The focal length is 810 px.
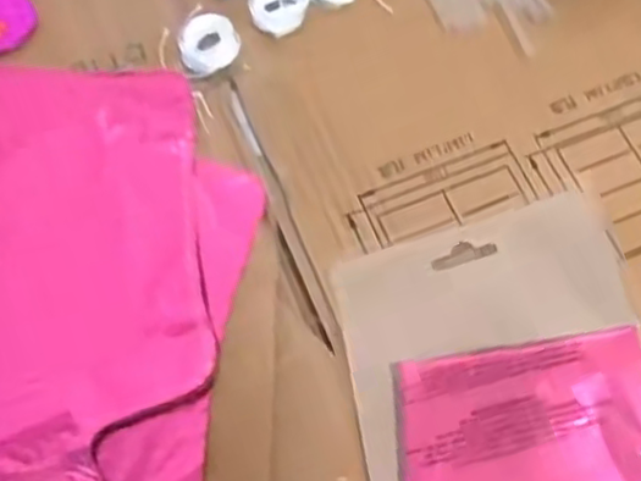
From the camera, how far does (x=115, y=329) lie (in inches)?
13.74

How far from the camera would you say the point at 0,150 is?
405 millimetres

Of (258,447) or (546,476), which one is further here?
(258,447)

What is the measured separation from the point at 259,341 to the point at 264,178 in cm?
8.0

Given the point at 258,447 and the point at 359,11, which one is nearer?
the point at 258,447

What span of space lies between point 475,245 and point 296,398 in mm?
97

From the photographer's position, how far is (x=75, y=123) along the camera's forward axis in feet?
1.332

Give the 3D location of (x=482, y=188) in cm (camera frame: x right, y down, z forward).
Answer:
(7.4, -2.3, 36.5)

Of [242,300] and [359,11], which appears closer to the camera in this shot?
[242,300]

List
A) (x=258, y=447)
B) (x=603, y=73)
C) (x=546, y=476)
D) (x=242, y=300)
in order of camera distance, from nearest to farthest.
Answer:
(x=546, y=476), (x=258, y=447), (x=242, y=300), (x=603, y=73)

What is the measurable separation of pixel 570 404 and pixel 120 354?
18.2 centimetres

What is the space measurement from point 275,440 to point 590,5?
26.0 centimetres

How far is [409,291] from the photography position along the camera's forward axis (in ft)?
1.096

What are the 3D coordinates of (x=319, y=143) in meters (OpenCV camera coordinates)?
(0.000, -0.045, 0.385)

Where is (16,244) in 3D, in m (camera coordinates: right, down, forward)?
(-0.136, 0.002, 0.380)

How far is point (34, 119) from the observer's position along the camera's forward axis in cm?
40.9

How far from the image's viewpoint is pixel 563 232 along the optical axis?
1.056 feet

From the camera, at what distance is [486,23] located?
40.4 cm

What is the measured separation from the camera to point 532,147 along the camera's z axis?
372mm

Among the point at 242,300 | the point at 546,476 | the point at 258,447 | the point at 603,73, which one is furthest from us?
the point at 603,73

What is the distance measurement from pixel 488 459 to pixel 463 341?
0.049 m

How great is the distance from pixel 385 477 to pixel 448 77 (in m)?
0.195

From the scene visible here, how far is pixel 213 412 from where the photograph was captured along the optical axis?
12.81 inches
